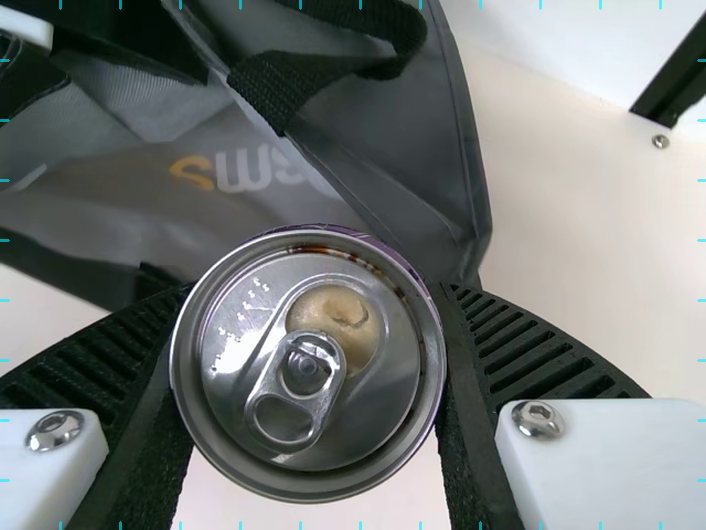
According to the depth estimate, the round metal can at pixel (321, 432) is 0.082 m from the camera.
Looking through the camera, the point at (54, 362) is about 0.080 m away.
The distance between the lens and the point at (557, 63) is 0.403 m.
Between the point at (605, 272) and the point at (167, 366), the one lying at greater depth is the point at (605, 272).
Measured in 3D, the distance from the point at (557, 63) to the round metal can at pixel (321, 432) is 0.436 m.
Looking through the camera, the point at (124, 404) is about 0.075 m away.
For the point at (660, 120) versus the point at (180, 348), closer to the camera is the point at (180, 348).
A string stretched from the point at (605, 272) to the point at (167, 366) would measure 0.357 m.
